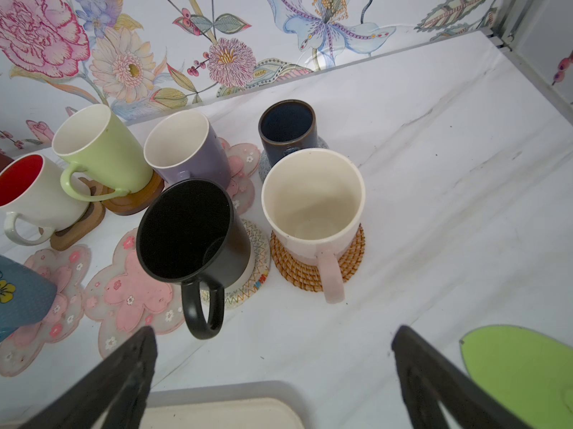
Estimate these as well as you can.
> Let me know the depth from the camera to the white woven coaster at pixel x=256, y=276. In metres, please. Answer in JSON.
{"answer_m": 0.277}
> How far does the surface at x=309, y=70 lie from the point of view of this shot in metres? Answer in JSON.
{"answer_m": 0.452}
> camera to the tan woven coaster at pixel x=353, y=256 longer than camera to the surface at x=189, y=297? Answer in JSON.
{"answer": true}
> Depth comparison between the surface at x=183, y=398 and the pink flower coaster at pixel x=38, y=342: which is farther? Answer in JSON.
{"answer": "pink flower coaster at pixel x=38, y=342"}
